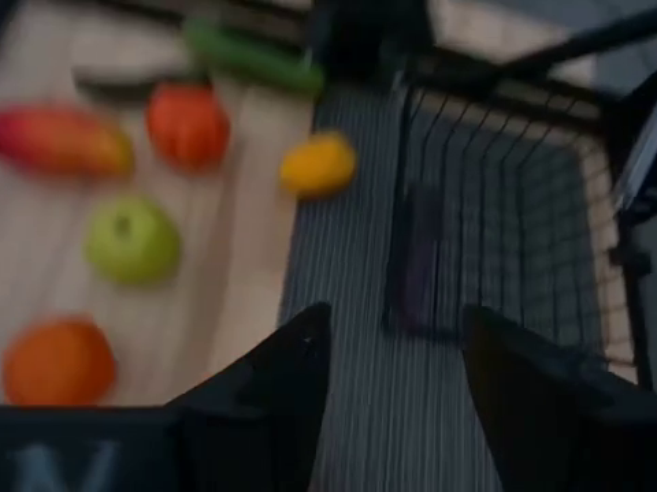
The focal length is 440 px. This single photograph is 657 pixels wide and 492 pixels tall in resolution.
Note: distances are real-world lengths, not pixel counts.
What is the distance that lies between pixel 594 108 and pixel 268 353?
2.190ft

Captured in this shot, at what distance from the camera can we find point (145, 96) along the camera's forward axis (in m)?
0.47

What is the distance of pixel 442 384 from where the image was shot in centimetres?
42.0

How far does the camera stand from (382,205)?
1.582 ft

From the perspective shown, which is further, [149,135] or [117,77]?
[117,77]

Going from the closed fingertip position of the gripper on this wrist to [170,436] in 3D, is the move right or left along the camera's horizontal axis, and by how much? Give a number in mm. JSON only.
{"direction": "left", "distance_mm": 31}

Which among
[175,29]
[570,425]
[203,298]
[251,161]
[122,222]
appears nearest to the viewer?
[570,425]

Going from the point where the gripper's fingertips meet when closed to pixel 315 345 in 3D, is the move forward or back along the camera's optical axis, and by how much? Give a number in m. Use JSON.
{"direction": "back", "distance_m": 0.026}

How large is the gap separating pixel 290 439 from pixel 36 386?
1.037 ft

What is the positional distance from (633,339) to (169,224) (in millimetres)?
504

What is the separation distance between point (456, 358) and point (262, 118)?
1.084 ft

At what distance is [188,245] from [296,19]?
1.035ft

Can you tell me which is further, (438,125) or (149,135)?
(438,125)

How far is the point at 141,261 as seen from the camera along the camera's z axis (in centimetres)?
36.6

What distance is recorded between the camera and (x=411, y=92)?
54.5cm

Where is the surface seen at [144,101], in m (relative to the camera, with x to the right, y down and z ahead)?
(-0.189, -0.149, 0.472)

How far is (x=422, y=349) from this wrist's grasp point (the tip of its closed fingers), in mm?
341

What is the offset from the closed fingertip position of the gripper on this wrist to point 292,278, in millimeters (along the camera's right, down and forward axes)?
(-53, 11, 327)

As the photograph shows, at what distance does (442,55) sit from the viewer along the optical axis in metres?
0.56

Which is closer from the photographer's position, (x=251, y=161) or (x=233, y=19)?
(x=251, y=161)

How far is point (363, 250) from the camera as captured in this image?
1.503 feet

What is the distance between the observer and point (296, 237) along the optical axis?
1.482 feet

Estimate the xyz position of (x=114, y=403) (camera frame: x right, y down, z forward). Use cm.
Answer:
(-17.3, 12.9, 37.1)

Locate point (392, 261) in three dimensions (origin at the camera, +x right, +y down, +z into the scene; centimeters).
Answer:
(6.7, 1.6, 45.9)

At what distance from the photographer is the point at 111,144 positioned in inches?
16.13

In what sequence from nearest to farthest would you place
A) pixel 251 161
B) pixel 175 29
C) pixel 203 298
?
pixel 203 298 → pixel 251 161 → pixel 175 29

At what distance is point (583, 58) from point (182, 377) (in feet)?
1.73
